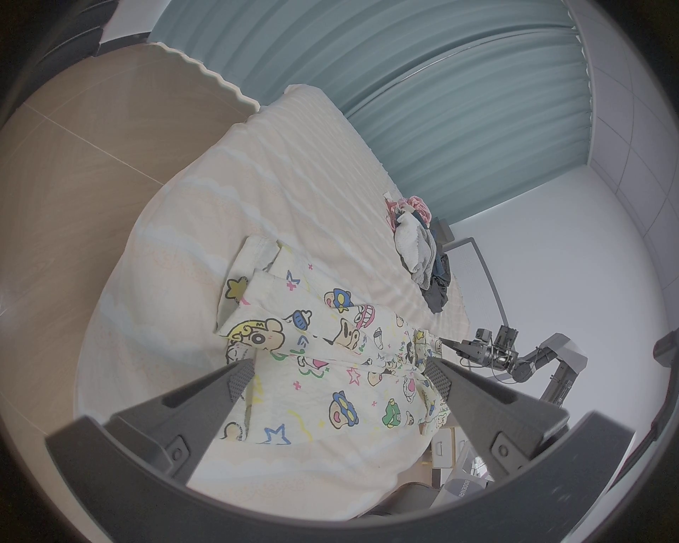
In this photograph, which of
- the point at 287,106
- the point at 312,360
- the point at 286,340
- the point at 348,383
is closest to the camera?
the point at 286,340

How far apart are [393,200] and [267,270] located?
902mm

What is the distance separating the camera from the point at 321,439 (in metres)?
0.134

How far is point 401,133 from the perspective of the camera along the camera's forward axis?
3.865ft

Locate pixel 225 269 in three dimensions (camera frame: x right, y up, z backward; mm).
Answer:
(-97, 2, -141)

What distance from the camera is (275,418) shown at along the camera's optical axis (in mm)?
102

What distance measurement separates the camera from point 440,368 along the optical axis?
0.082 m

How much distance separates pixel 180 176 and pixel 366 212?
41.3 cm

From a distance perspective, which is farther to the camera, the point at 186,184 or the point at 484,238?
the point at 484,238

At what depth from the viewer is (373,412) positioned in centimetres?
19.7

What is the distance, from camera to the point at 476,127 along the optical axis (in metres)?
1.022

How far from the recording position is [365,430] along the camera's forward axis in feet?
0.559

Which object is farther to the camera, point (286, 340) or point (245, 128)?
point (245, 128)

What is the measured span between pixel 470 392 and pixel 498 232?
2.338 meters

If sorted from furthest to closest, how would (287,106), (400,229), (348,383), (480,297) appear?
1. (480,297)
2. (400,229)
3. (287,106)
4. (348,383)

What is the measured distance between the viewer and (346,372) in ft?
0.622

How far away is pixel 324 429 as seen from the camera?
12.9 centimetres

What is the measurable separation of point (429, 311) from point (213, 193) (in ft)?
2.515

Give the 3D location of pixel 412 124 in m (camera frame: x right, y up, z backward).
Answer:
(0.555, 1.114, -1.105)

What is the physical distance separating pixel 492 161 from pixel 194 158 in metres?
2.232

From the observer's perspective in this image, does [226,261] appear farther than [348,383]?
No

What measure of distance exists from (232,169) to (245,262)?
0.130 metres

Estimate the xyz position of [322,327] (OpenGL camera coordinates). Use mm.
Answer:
(-15, -48, -156)
